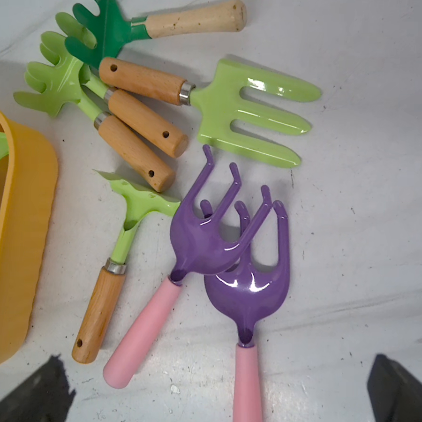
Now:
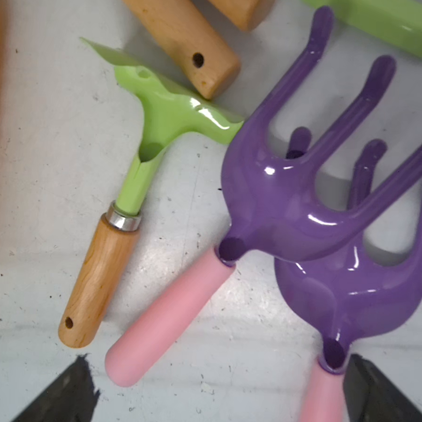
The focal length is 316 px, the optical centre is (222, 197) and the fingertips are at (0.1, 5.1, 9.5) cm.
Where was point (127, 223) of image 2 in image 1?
[118, 269]
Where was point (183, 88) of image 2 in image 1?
[145, 188]
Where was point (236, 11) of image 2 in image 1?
[167, 150]
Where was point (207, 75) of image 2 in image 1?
[156, 180]
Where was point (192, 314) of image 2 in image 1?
[159, 325]
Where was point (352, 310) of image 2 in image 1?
[252, 303]
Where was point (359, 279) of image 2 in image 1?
[253, 282]
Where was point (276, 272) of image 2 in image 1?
[206, 287]
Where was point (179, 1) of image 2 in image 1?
[142, 147]
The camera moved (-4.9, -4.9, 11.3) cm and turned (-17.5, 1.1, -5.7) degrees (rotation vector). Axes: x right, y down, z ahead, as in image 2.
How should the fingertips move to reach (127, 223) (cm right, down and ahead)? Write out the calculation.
Match in image 1: (118, 269)
Lens distortion: small, but non-square pixels can throw off triangulation
Depth by eye ≈ 16.8 cm
Right of the camera = (x - centre x) × depth / focal length = (127 - 222) × 16.8 / 316 = -5.1 cm
Down from the camera = (y - centre y) × depth / focal length = (223 - 197) × 16.8 / 316 = 1.4 cm
From the fingertips = (right, down, depth) - fingertips = (-5.1, 1.4, 16.8) - (0.1, 5.1, 9.5) = (-5.2, -3.7, 7.3) cm
Between the fingers? no
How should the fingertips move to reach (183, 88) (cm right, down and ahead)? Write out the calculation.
Match in image 1: (145, 188)
Lens distortion: small
With the camera's turn undone = (145, 188) rotated by (17.5, -1.1, 5.7) degrees = (140, 79)
Disparity in x = 140 - 183 = -43 px
Pixels from centre = 140 - 222 = -82 px
Depth = (focal length × move right - pixels from centre × move ahead) / disparity = (316 × (-4.9) - (-82) × 11.3) / (-43) = (-1548.4 - (-926.6)) / (-43) = -621.8 / (-43) = 14.5 cm
Right of the camera ≈ -1.8 cm
Down from the camera ≈ -4.7 cm
From the fingertips = (right, down, depth) - fingertips = (-1.8, -4.7, 14.5) - (0.1, 5.1, 9.5) = (-1.9, -9.8, 5.0) cm
Between the fingers? no
